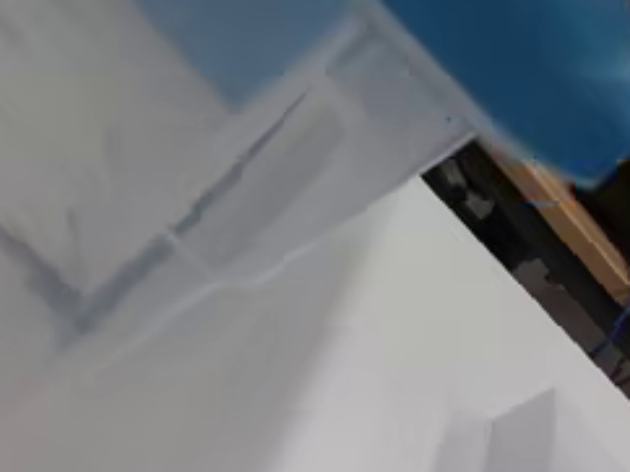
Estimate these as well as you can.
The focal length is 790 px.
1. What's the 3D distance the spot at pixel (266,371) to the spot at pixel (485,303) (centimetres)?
Somewhere around 25.5 centimetres.
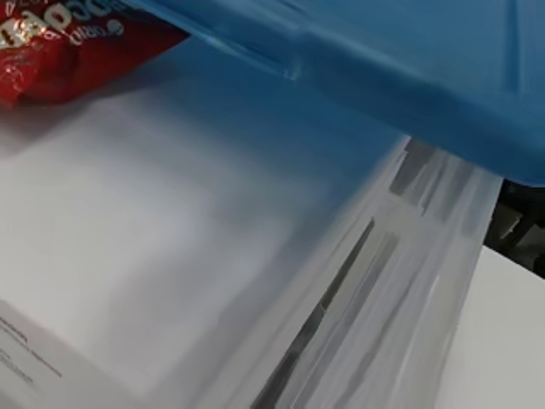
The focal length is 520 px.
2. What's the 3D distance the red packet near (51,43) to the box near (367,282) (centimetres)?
Somewhere around 31.2 centimetres.
